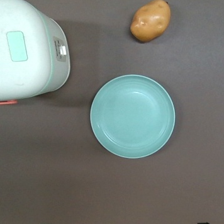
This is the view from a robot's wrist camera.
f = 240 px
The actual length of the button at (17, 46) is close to 45 mm.
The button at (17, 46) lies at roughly 374 mm from the camera.
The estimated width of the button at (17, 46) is 26 mm.
